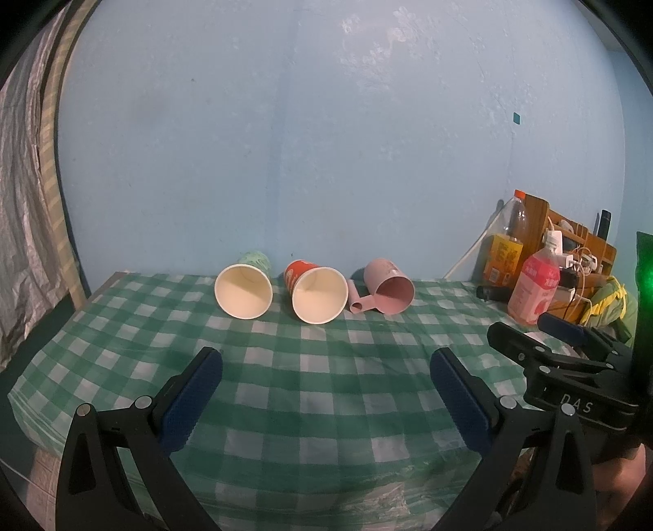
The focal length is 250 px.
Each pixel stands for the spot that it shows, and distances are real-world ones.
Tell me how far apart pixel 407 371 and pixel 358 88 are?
48.2cm

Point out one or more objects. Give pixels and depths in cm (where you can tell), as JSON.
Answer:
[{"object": "pink handled cup", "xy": [390, 286]}, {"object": "green paper cup", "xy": [244, 289], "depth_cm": 38.8}, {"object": "table", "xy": [286, 392], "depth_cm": 25.5}, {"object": "red paper cup", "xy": [317, 293], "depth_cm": 40.9}]

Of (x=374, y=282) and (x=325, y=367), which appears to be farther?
(x=374, y=282)

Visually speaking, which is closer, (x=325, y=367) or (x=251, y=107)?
(x=325, y=367)

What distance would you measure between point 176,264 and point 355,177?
40.2cm

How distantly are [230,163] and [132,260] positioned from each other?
1.013 feet

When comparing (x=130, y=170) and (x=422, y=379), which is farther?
(x=130, y=170)

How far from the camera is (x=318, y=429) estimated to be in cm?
21.5

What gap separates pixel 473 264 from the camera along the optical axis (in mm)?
585

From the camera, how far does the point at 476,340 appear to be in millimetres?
370

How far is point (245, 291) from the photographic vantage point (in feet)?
1.278

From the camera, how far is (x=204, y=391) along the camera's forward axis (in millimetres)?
84

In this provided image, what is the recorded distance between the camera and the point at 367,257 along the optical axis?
52.6 cm

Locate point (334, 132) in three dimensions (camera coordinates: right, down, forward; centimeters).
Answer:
(1.8, -26.1, 40.6)

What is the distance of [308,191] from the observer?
0.448 meters

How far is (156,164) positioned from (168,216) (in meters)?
0.109

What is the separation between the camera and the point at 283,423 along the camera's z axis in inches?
8.51

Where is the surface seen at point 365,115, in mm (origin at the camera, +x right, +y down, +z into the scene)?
(75, -298, 397)
